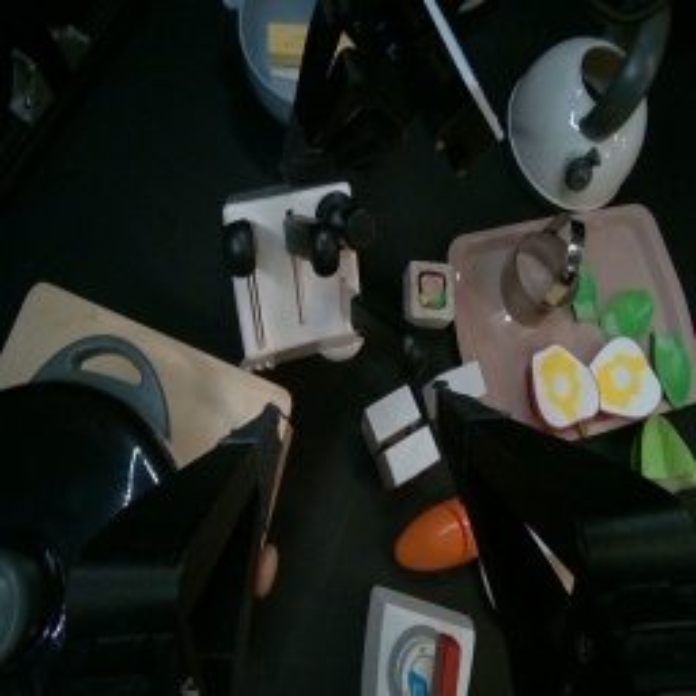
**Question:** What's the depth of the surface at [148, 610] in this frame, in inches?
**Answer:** 2.7 in.

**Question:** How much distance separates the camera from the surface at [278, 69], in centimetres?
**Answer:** 44.7 cm.

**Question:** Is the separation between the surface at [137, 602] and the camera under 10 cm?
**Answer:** Yes.

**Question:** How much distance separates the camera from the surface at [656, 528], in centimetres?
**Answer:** 7.2 cm.

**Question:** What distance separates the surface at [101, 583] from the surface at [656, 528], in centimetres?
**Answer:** 9.3 cm.

